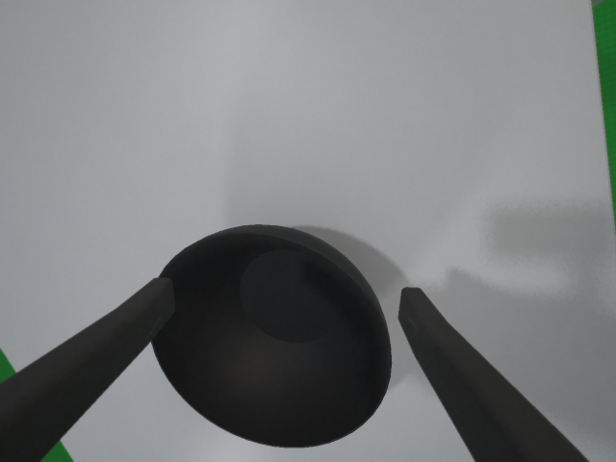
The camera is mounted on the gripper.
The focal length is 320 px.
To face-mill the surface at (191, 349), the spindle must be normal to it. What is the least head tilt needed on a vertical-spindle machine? About 72°
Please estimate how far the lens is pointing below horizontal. About 69°
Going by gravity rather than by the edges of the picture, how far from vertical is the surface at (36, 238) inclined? About 90°
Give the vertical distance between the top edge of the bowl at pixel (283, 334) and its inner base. About 6.1 centimeters
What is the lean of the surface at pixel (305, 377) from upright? About 37°
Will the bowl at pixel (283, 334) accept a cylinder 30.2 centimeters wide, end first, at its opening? No
